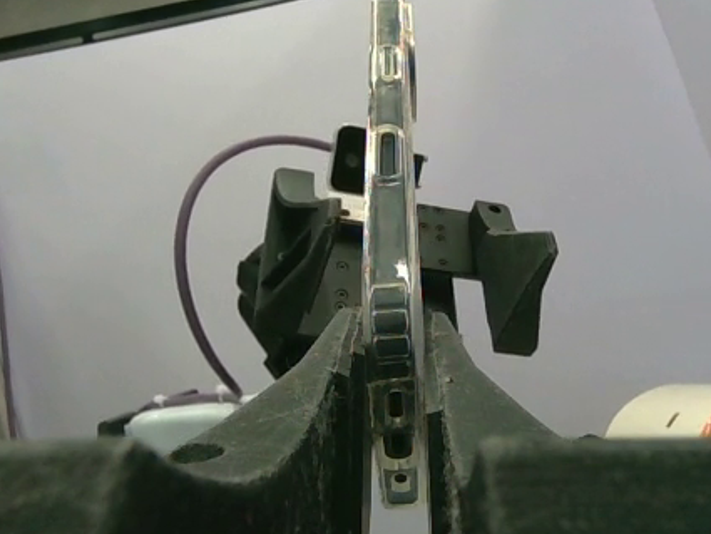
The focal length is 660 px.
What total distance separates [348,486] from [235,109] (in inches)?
33.70

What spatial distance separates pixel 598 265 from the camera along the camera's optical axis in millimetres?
927

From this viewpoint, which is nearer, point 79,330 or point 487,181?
point 79,330

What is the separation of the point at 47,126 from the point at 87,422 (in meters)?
0.385

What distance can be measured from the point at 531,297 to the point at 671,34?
2.817 ft

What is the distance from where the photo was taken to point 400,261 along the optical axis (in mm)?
123

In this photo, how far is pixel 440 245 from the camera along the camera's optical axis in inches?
14.35

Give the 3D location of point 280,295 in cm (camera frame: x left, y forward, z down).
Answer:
(3.2, 29.3, 1.2)

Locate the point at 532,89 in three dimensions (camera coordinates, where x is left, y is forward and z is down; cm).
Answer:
(-26.3, 94.3, -26.3)

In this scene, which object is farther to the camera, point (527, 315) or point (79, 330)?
point (79, 330)

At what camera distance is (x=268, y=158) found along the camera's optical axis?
0.901 m

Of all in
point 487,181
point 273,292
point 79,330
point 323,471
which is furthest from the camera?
point 487,181

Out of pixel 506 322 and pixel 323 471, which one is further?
pixel 506 322

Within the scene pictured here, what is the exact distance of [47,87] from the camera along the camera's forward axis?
891 mm

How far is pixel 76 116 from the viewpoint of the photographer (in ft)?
2.922

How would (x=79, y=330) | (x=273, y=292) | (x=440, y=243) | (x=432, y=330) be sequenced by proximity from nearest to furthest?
(x=432, y=330)
(x=273, y=292)
(x=440, y=243)
(x=79, y=330)

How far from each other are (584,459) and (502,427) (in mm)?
50

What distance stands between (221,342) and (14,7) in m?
2.842

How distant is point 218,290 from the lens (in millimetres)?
876

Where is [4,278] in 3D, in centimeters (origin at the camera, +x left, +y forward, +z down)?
(44.0, 87.1, 1.4)

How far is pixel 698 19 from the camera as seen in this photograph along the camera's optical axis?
881 millimetres

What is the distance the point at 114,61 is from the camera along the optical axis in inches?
35.40

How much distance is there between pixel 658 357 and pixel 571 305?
0.152 metres
